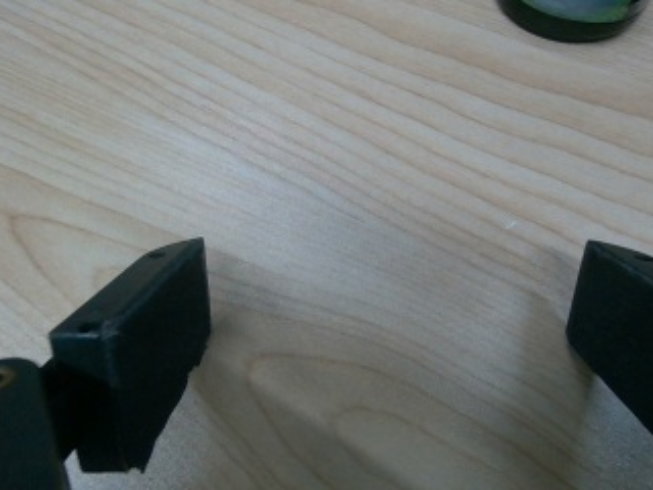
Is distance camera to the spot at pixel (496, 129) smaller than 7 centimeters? No.
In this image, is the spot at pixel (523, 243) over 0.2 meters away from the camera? No.
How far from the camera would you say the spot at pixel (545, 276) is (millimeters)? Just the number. 106
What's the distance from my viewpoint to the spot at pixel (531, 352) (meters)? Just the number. 0.098
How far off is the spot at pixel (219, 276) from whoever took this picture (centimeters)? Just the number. 11.0
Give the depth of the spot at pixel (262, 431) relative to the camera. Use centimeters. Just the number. 9.3
